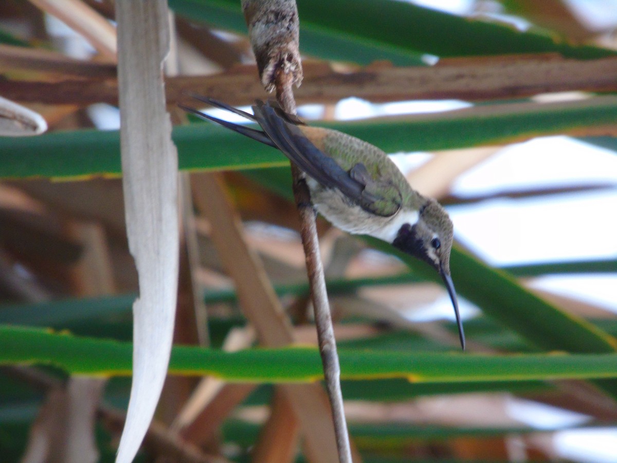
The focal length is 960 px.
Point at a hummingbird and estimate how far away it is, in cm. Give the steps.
Location: (354, 186)
Edge pixels: (193, 95), (465, 339)
Apparent span = √((465 − 193)² + (339 − 95)²) = 365 px
Real span ≈ 12.8 cm
Distance from the camera = focal length × real span ÷ apparent span = 960 × 12.8 ÷ 365 = 33.7 cm
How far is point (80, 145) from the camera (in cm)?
30.4
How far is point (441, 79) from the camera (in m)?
0.318
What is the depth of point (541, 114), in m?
0.318
